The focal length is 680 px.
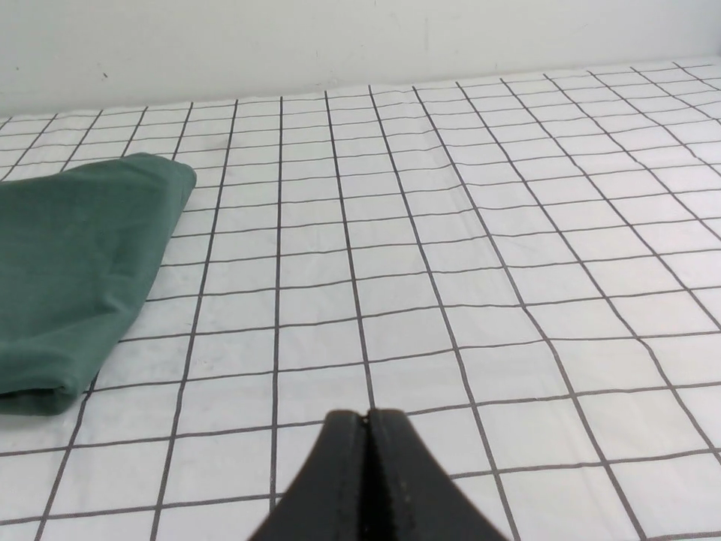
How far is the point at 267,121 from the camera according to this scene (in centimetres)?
67.5

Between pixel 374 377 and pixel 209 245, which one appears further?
pixel 209 245

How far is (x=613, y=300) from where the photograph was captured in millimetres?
400

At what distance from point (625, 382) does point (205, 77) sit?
1.839 feet

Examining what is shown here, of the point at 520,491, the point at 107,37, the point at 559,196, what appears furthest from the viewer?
the point at 107,37

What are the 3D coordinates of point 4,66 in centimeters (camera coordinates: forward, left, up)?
(71.1, 37.2, 21.3)

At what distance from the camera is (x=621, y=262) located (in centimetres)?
43.5

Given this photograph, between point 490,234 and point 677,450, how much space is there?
204 millimetres

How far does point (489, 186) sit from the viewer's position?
0.534 meters

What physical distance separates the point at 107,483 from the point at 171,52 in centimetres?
53.7

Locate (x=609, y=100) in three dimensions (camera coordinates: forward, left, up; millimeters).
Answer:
(680, -244, 167)

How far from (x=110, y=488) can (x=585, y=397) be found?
0.737 feet

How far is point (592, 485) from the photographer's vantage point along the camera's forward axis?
0.948ft

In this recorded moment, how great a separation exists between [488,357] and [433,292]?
0.219ft

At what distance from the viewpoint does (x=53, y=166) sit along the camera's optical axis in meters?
0.601

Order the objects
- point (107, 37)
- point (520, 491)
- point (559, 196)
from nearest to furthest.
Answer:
point (520, 491) → point (559, 196) → point (107, 37)

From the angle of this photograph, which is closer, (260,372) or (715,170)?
(260,372)

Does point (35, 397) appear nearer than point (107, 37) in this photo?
Yes

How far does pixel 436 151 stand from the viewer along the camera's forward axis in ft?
1.958

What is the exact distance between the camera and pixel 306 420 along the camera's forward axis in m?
0.327

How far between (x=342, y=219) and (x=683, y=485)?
28.8cm

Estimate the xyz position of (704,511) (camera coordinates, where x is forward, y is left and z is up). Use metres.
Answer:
(0.276, -0.138, -0.097)

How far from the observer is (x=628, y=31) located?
2.480 ft
